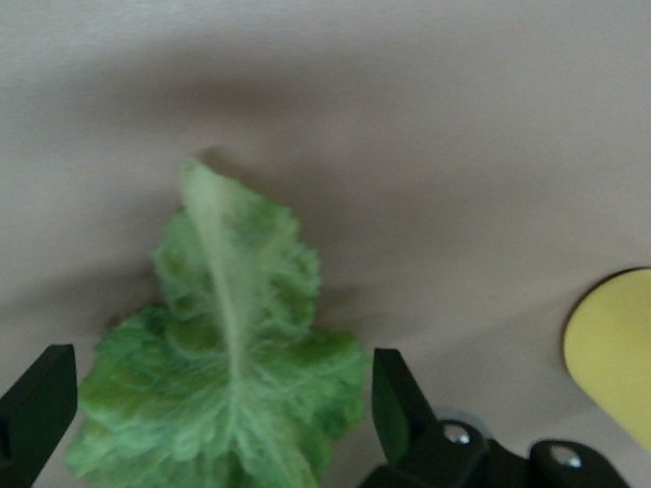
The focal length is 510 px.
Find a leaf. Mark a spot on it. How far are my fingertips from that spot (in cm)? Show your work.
Where the fingertips would meet: at (229, 360), depth ~ 16.4 cm
Leaf: at (214, 389), depth ~ 19.2 cm
Forward = object depth - fingertip depth = 19.2 - 16.4 = 2.8 cm
Right of the fingertips ~ -0.8 cm
Down from the fingertips ~ 2.2 cm
Distance = sqrt(forward**2 + right**2 + down**2) = sqrt(2.8**2 + (-0.8)**2 + 2.2**2) = 3.6 cm
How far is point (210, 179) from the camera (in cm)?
17.6
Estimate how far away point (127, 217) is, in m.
0.189
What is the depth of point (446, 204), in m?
0.198
